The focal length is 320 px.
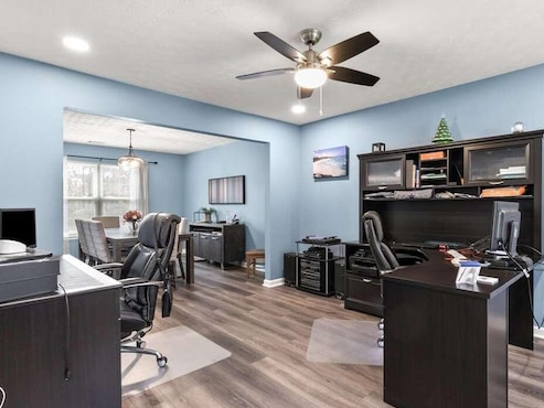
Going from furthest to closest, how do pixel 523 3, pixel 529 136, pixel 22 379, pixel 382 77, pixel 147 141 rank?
pixel 147 141
pixel 382 77
pixel 529 136
pixel 523 3
pixel 22 379

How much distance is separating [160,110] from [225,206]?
3.71 meters

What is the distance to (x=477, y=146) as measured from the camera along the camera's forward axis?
9.97ft

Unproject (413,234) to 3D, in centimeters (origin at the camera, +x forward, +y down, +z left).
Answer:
(382, 37, -175)

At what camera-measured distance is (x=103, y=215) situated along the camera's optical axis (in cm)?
759

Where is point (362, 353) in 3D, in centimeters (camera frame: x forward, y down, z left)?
(273, 130, -79)

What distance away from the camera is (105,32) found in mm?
2586

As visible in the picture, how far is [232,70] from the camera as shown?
10.5 feet

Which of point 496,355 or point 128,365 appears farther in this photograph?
point 128,365

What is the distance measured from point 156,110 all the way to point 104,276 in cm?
227

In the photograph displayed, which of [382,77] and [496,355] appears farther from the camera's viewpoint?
[382,77]

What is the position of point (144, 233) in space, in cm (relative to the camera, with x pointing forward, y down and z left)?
(285, 25, 107)

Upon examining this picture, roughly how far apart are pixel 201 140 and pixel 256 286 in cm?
329

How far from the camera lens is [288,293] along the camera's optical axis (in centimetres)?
462

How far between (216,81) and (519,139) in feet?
9.85

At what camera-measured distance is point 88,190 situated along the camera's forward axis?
24.4 ft

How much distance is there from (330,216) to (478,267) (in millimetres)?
3225

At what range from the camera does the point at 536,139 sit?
2649 mm

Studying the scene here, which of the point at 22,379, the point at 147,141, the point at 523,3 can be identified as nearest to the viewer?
the point at 22,379

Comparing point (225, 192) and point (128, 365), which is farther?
point (225, 192)

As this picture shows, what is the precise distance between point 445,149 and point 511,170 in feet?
2.14

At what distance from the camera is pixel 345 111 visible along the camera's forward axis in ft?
15.0

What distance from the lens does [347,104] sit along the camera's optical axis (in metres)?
4.19
